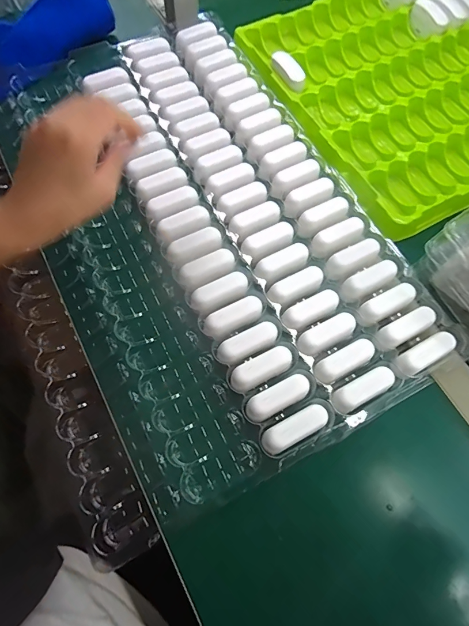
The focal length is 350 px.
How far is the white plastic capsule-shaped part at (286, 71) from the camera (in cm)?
46.7
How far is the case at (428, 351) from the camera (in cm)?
34.0
